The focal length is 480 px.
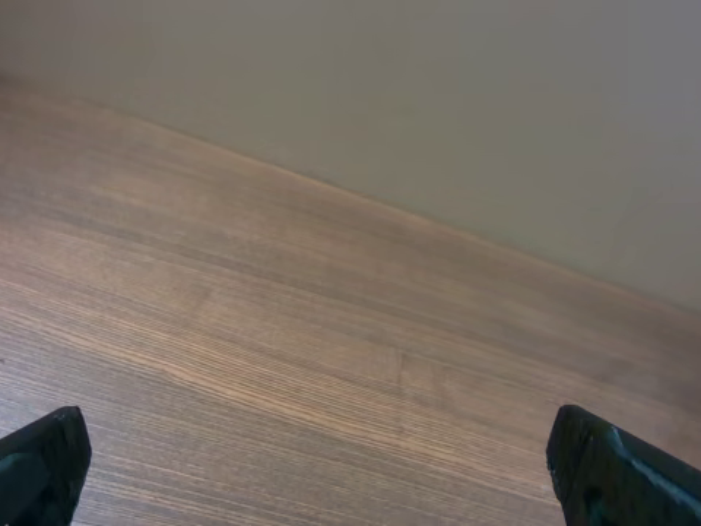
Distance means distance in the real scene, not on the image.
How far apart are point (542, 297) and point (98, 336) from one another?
47.5cm

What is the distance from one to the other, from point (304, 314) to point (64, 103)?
0.431 m

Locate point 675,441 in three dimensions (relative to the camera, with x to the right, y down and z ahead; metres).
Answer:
(0.283, 0.156, 0.427)

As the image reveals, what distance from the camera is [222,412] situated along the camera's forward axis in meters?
0.290

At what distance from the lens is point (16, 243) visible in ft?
1.128

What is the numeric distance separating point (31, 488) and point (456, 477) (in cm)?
28.7

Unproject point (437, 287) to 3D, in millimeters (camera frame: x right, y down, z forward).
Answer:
(90, 25, 506)

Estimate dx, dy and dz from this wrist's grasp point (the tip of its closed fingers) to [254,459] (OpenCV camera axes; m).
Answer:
(-0.049, 0.081, 0.177)

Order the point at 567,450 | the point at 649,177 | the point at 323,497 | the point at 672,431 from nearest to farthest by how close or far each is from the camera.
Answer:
the point at 567,450
the point at 323,497
the point at 672,431
the point at 649,177

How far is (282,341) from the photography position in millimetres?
360

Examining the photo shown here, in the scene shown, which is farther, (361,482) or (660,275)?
(660,275)

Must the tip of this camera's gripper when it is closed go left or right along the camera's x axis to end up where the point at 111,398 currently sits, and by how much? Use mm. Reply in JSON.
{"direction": "left", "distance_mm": 135}

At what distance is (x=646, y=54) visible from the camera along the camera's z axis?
1.748 ft

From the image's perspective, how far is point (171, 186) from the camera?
49.0 centimetres

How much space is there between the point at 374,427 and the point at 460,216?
389 mm

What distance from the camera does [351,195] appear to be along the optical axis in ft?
2.038

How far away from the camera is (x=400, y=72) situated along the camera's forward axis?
21.88 inches

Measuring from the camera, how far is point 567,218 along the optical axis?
0.637m

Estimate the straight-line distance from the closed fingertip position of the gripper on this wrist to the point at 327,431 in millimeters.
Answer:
224

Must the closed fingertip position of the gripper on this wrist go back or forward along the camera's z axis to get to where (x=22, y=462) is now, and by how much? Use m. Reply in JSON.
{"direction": "back", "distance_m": 0.024}

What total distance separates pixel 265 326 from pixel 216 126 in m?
0.342

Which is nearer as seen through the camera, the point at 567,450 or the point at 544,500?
the point at 567,450

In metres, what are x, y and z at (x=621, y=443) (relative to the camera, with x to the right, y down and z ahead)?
(0.043, 0.029, 0.077)

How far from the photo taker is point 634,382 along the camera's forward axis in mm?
485

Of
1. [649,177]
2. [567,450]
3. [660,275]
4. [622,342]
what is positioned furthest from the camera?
[660,275]

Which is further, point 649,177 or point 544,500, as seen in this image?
point 649,177

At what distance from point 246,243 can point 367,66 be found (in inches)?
10.35
